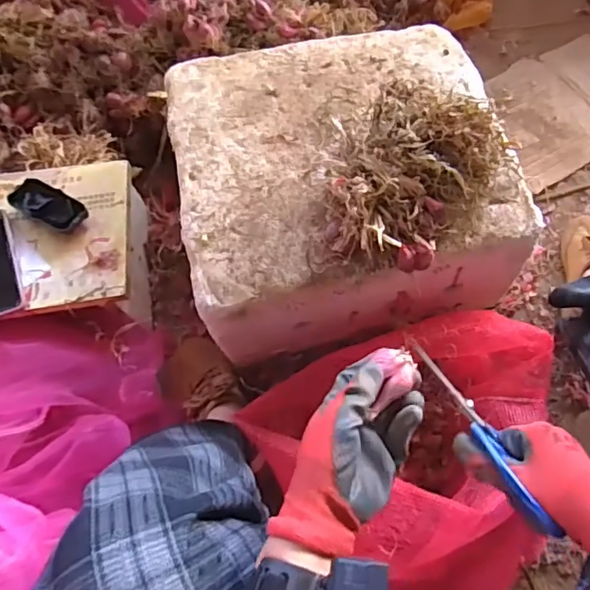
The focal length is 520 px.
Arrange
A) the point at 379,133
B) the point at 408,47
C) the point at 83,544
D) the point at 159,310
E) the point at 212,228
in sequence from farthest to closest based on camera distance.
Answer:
1. the point at 159,310
2. the point at 408,47
3. the point at 212,228
4. the point at 379,133
5. the point at 83,544

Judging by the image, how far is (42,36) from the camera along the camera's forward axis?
38.32 inches

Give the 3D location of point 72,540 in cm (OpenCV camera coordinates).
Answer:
(-14.1, 15.9, 40.3)

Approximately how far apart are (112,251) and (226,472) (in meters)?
0.389

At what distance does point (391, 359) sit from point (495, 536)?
411 mm

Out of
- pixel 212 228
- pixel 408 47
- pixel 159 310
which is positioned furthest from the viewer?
pixel 159 310

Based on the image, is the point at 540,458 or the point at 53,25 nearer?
the point at 540,458

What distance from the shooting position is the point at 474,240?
61.3 cm

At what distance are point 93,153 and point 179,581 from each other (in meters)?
0.719

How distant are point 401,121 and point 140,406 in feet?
1.771

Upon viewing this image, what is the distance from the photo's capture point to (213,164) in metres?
0.689

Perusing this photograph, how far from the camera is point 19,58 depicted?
0.972m

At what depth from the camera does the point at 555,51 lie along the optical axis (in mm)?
1126

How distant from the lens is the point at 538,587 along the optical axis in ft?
2.398

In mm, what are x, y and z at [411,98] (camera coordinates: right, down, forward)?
(138, -232, 578)

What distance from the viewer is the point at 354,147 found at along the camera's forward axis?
576 millimetres

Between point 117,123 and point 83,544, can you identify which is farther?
point 117,123

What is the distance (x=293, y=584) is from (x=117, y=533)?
12.3 centimetres

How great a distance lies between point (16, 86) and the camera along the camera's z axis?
0.964 m

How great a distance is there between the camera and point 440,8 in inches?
45.41

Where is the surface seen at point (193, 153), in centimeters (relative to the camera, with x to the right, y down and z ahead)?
(-12.7, -18.8, 69.8)

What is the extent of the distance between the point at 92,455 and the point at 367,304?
38.3 cm

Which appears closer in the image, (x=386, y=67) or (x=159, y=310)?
(x=386, y=67)
